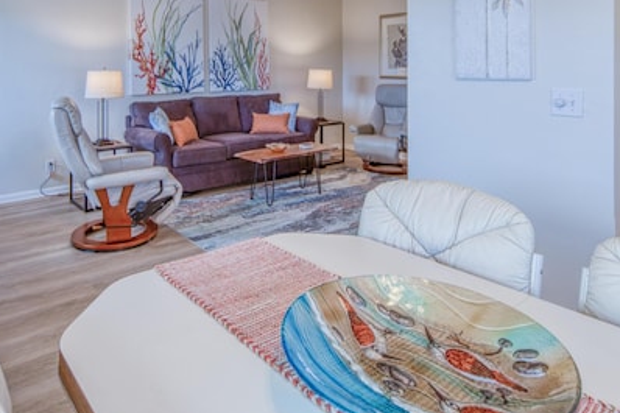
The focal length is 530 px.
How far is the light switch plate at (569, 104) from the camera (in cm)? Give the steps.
Opposite edges: (550, 103), (583, 103)
Physical size ≈ 15.2 cm
Size in pixels = 583 − 550 = 33 px
Depth = focal length × physical size ÷ size in pixels = 530 × 15.2 ÷ 33 = 244.1 cm
